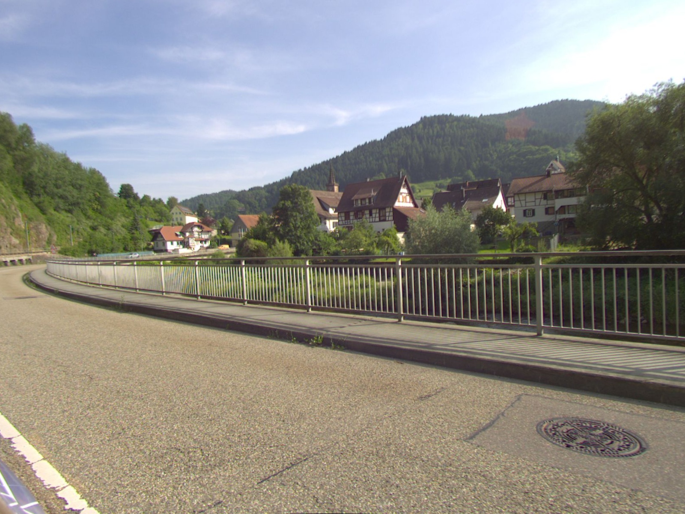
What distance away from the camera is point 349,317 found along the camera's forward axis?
27.8ft

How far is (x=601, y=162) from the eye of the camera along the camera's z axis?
1451 inches

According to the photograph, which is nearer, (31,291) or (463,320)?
(463,320)

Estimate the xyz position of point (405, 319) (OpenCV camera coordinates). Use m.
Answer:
(1.17, 1.12, 7.96)

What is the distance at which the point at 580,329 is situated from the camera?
6.00 m

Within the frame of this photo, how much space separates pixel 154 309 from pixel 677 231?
39.2 m

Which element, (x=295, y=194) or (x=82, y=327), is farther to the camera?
(x=295, y=194)

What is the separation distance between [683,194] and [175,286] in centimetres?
3444

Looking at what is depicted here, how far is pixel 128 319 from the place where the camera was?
10633 millimetres

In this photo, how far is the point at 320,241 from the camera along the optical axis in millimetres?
64545

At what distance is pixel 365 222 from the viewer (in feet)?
235

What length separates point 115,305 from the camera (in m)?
13.1

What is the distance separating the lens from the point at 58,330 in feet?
30.1

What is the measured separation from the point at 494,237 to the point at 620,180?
24.3 m

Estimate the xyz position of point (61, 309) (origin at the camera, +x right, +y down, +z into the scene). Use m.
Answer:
(-9.03, 1.62, 13.49)

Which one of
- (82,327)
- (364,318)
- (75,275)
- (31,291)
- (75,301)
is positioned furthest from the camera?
(75,275)

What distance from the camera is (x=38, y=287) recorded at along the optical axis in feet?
77.6

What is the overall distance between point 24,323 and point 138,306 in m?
2.59

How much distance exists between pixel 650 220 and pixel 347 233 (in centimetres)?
4297

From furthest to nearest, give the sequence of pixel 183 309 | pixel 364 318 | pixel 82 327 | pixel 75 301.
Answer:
pixel 75 301 > pixel 183 309 > pixel 82 327 > pixel 364 318

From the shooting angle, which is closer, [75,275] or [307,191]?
[75,275]

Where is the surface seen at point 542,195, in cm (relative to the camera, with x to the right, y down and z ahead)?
(3338, -988, 7204)

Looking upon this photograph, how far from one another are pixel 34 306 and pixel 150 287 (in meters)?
3.73
